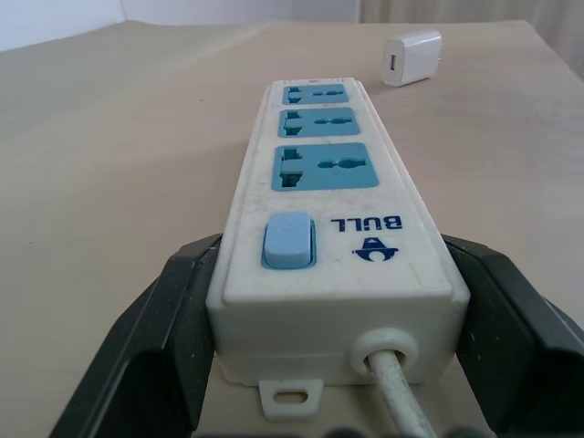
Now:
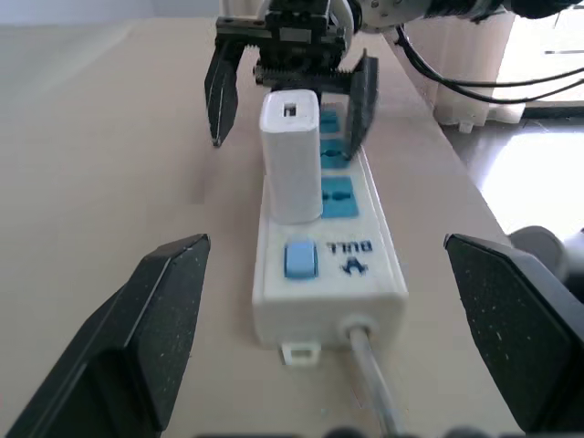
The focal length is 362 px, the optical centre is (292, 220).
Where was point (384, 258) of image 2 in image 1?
moved
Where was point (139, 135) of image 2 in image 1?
[250, 111]
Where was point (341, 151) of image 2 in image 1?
moved
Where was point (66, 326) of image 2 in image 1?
[105, 287]
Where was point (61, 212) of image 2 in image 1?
[150, 168]
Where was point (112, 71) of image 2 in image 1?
[243, 58]
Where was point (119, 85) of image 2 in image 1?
[246, 68]
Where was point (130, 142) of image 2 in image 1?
[239, 116]
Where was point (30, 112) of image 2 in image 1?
[158, 82]
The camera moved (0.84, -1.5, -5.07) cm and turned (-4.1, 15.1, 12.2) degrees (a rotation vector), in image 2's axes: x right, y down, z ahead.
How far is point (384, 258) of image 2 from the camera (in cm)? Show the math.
In image 1: it moved, so can't triangulate
Depth by eye ≈ 13.9 cm
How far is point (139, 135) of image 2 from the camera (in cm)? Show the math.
In image 1: (250, 111)
Lens distortion: small
Without the rotation = (250, 111) rotated by (4.1, -15.1, -12.2) degrees = (118, 96)
Shift in y = 96 - 135 = -39 px
Pixels from centre = 96 - 220 = -124 px
Depth = (focal length · move down - pixels from centre · move ahead) / shift = (362 · (-1.5) - (-124) · (-5.07)) / (-39) = (-543 - 628.68) / (-39) = -1171.68 / (-39) = 30.0 cm
